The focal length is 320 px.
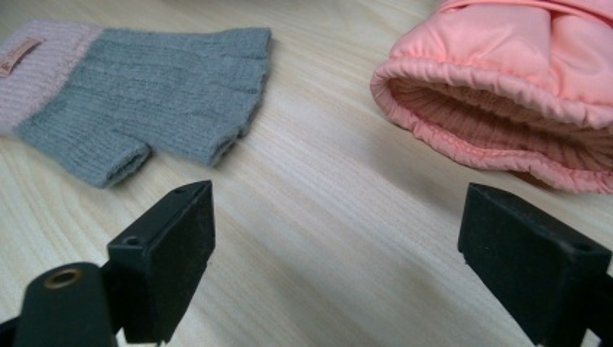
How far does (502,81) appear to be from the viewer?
0.096 metres

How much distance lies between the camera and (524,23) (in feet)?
0.351

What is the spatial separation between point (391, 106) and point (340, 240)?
0.065 meters

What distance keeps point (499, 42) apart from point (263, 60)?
0.112m

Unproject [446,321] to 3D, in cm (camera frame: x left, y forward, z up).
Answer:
(-5.0, 11.1, -5.3)

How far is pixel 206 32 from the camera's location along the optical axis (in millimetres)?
197

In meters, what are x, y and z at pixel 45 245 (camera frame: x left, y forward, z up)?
(0.115, 0.137, -0.032)

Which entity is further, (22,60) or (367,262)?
(22,60)

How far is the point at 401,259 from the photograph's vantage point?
0.403 ft

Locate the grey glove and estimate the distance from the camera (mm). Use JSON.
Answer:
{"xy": [158, 80], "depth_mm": 164}

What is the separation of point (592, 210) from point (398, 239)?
0.078 m

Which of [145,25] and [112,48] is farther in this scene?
[145,25]

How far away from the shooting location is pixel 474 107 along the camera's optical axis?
123mm

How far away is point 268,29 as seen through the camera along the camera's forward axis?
178mm

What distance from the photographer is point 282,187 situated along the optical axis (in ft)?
0.466

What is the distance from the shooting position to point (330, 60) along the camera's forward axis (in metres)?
0.177

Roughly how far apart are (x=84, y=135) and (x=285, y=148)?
9.6 centimetres
